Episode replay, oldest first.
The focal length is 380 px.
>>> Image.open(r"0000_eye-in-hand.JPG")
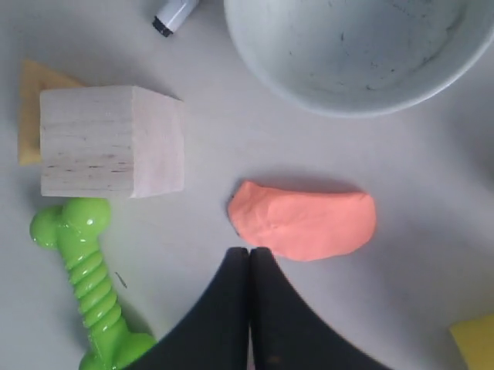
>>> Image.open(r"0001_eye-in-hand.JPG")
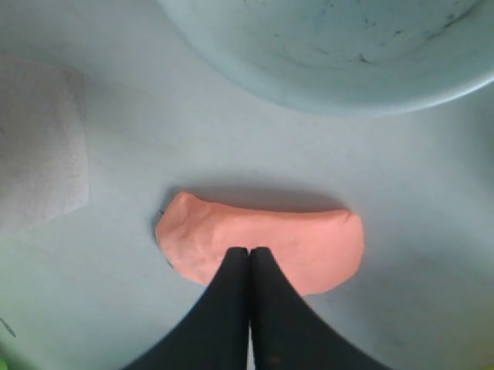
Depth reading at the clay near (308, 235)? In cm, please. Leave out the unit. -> 15.6
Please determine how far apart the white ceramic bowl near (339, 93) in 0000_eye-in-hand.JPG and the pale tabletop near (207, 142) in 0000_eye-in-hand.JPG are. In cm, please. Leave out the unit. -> 9.3
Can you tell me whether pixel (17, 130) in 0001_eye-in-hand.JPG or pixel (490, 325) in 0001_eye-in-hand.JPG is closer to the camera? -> pixel (17, 130) in 0001_eye-in-hand.JPG
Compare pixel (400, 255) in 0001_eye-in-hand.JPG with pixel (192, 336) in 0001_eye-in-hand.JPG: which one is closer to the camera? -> pixel (192, 336) in 0001_eye-in-hand.JPG
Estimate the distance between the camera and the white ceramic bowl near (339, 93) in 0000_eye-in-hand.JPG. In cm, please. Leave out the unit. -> 20.9
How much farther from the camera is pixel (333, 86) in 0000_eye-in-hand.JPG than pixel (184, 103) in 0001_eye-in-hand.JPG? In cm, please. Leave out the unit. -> 5.4
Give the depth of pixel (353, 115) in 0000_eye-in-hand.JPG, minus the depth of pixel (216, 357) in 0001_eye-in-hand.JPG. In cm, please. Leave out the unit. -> 11.5
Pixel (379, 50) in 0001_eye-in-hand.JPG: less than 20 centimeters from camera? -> Yes
